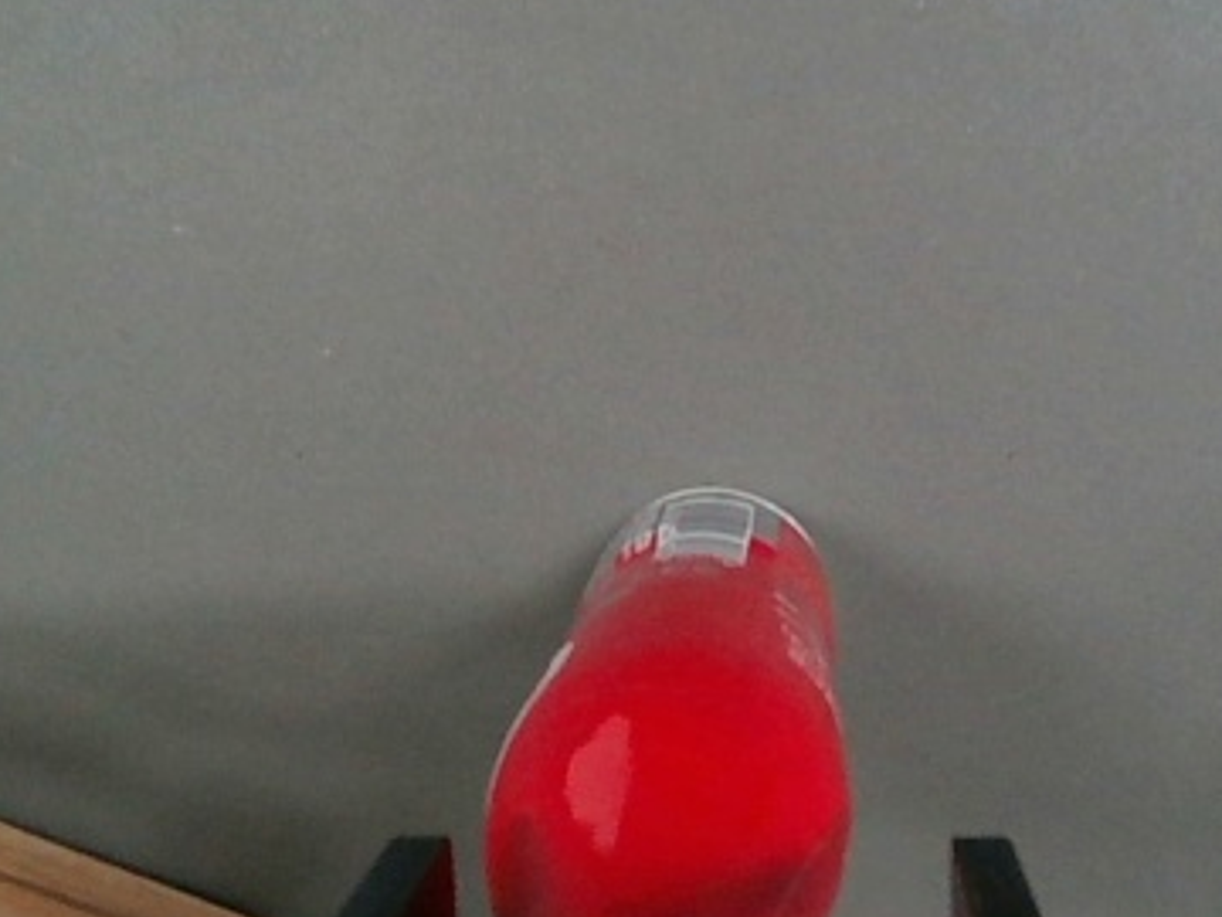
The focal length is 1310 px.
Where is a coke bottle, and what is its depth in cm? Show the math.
Location: (673, 799)
Edges: (487, 863), (834, 902)
Span in the image = sqrt((834 - 487)**2 + (902 - 863)**2) = 349 px
Actual span ~ 4.2 cm
Depth = focal length * actual span / span in the image = 1310 * 4.2 / 349 = 15.8 cm
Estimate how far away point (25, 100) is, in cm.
26.7
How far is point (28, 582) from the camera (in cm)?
28.6
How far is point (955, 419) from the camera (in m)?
0.283
